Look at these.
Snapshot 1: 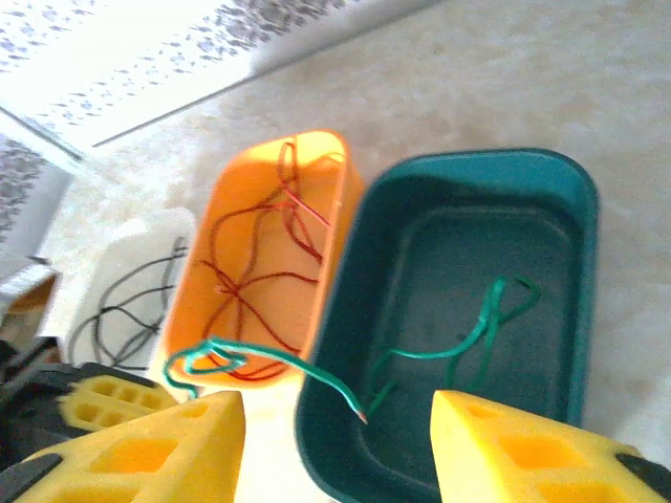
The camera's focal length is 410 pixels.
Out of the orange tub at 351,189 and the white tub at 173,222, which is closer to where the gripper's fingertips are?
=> The orange tub.
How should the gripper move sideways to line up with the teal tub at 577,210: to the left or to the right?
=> Right.
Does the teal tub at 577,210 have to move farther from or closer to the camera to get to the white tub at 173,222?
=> Farther.
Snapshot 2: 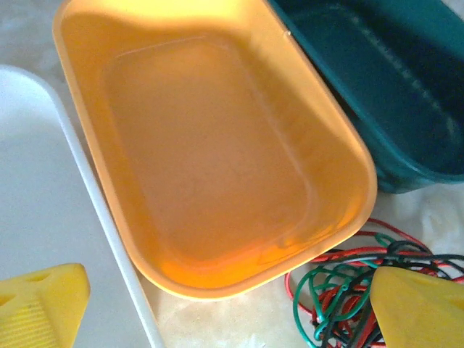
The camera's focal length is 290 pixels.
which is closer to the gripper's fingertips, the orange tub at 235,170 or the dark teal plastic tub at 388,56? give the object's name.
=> The orange tub.
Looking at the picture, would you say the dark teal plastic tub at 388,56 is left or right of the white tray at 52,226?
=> Right.
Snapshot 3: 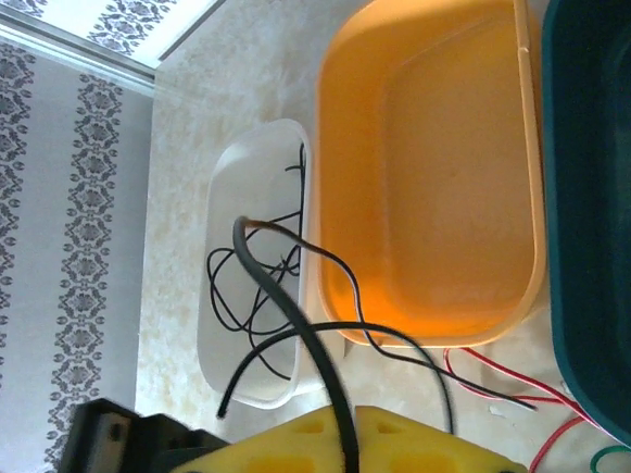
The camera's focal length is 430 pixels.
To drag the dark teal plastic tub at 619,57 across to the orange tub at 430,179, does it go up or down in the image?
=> Down.
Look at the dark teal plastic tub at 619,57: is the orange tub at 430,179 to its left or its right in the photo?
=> Left.
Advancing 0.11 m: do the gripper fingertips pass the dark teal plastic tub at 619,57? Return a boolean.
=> False
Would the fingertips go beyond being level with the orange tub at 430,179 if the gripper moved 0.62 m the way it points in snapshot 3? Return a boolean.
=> True
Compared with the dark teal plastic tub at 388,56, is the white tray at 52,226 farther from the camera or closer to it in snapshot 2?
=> Closer.
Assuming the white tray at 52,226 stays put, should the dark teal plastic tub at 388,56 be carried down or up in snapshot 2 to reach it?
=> Down.
